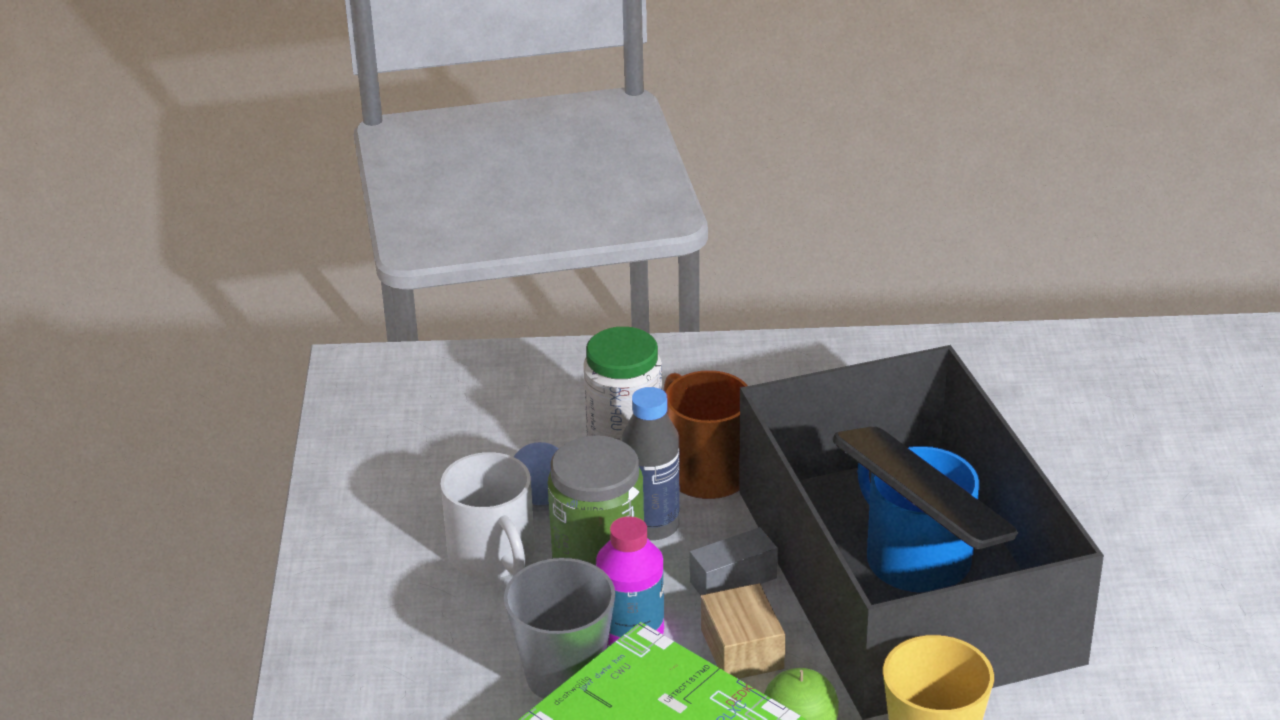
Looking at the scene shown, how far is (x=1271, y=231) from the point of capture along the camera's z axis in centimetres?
366.2

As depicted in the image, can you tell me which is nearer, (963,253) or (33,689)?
(33,689)

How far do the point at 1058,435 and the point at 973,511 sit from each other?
0.921 ft

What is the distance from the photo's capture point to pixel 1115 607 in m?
1.85

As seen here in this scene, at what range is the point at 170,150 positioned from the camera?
3954 mm

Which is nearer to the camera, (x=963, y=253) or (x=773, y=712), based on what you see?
(x=773, y=712)

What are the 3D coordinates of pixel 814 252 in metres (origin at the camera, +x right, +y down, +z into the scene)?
(0.292, -0.180, 3.640)

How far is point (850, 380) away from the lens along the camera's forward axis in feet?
6.36

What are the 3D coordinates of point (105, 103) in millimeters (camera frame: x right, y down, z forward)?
(-1007, -483, 4099)

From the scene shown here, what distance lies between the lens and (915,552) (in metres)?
1.84

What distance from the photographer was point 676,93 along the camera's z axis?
13.398ft

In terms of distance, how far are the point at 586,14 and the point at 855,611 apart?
154.3 cm

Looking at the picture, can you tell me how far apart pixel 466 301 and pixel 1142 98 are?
1.36 meters

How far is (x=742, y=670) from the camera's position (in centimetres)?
178.4

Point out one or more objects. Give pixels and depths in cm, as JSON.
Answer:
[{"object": "phone", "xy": [925, 486], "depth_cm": 179.3}, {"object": "cup", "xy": [558, 608], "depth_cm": 179.9}]

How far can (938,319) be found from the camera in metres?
3.48

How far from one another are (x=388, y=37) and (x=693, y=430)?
127.9cm

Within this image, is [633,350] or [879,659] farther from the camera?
[633,350]
